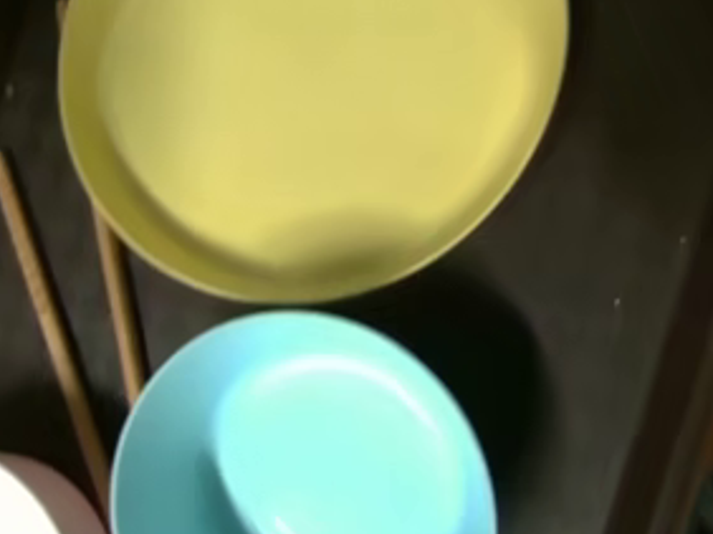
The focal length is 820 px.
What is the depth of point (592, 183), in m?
0.272
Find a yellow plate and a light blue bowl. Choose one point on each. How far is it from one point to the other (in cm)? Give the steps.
Yellow plate: pixel (317, 26), depth ~ 30.6 cm
Light blue bowl: pixel (302, 474), depth ~ 28.5 cm
Gap across the image ~ 16.1 cm
Depth gap = 30.6 - 28.5 = 2.1 cm
Distance = sqrt(gap across the image**2 + depth gap**2) = sqrt(16.1**2 + 2.1**2) = 16.2 cm
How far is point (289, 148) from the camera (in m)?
0.305
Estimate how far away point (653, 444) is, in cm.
25.7
